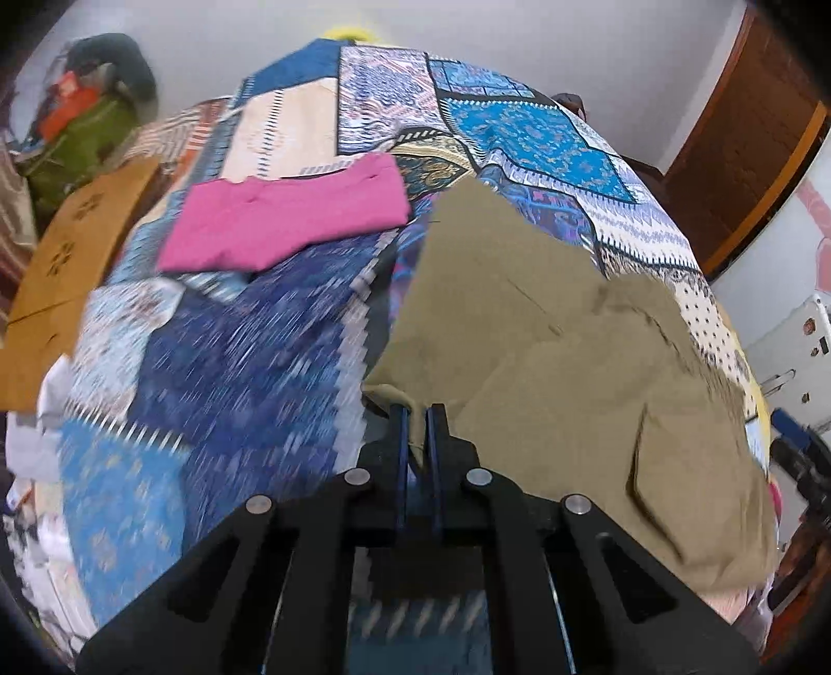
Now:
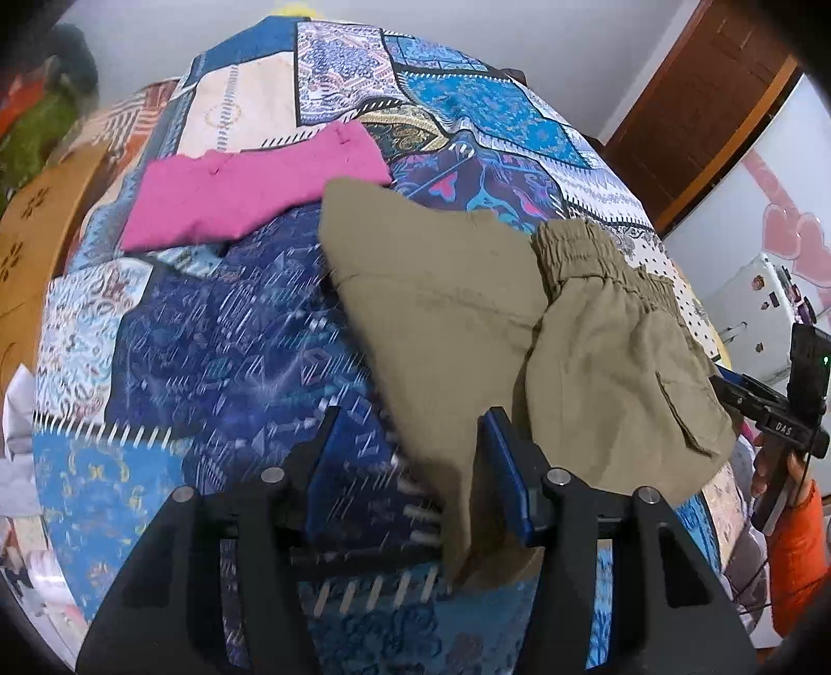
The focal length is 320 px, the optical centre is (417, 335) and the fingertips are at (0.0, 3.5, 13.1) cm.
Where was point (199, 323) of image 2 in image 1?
[213, 349]
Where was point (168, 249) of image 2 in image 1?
[200, 273]
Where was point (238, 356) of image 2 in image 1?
[238, 385]
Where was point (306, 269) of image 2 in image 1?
[304, 312]
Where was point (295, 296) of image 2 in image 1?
[290, 338]
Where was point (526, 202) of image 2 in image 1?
[552, 244]
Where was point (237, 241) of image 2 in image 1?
[261, 272]
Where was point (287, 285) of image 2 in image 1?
[286, 326]
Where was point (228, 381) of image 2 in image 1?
[222, 407]
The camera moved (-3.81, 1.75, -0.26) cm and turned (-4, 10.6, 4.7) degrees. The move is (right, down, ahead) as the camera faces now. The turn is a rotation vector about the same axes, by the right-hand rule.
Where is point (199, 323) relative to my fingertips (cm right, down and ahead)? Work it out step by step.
Same point in image 1: (213, 349)
Lens distortion: large, but it mostly cancels out here
With the camera's turn undone = (213, 349) rotated by (4, -10.6, -4.7) degrees = (119, 349)
Disparity in x = 119 - 199 = -80 px
Pixels from centre = 119 - 417 = -298 px
Depth = (focal length * move right - pixels from centre * move ahead) / disparity = (320 * (-3.81) - (-298) * (-0.26)) / (-80) = (-1219.2 - 77.48) / (-80) = -1296.68 / (-80) = 16.2 cm
Right of the camera: about -13.3 cm
Down from the camera: about -0.7 cm
From the fingertips = (right, down, depth) - fingertips = (-13.3, -0.7, 16.2) - (0.0, 3.5, 13.1) = (-13.3, -4.2, 3.1) cm
Between the fingers? no
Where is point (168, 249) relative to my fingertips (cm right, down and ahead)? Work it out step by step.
Same point in image 1: (200, 273)
Lens distortion: too large to triangulate
Depth by eye: about 19.6 cm
Right of the camera: about -20.4 cm
Down from the camera: about -7.0 cm
From the fingertips = (right, down, depth) - fingertips = (-20.4, -7.0, 19.6) - (0.0, 3.5, 13.1) = (-20.4, -10.5, 6.5) cm
Between the fingers? no
